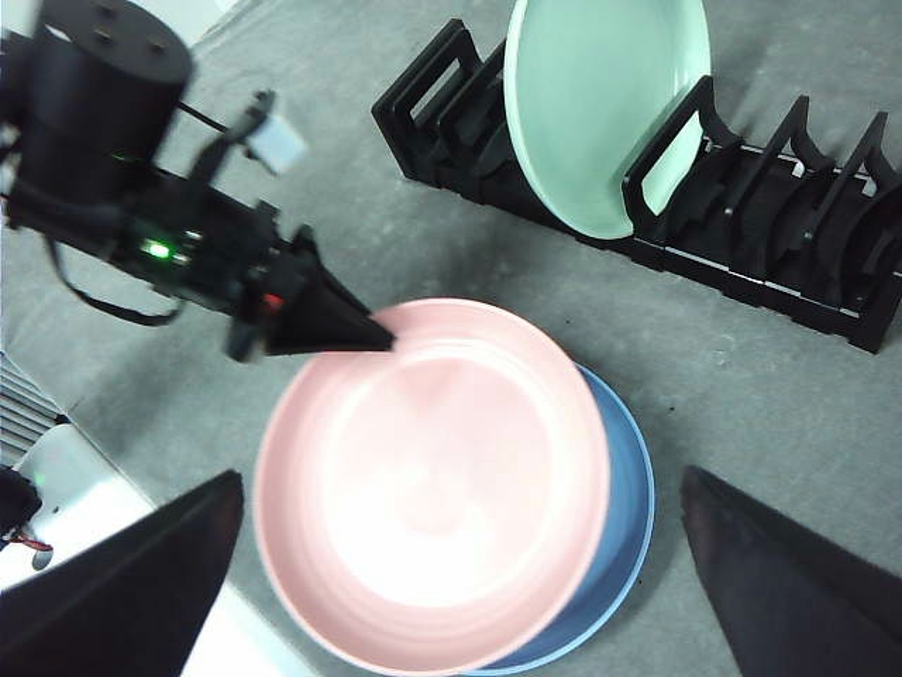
Should the TCP slide left or right to align with the blue plate at (627, 494)? right
Should the TCP slide left or right to align with the mint green plate at (606, 114)? right
Should the TCP slide left or right to align with the pink plate at (439, 494)? left
Should the TCP slide left or right to align with the black dish rack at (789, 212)? right
In the direction the gripper is pointing, how far off is the mint green plate at (606, 114)? 36.3 cm
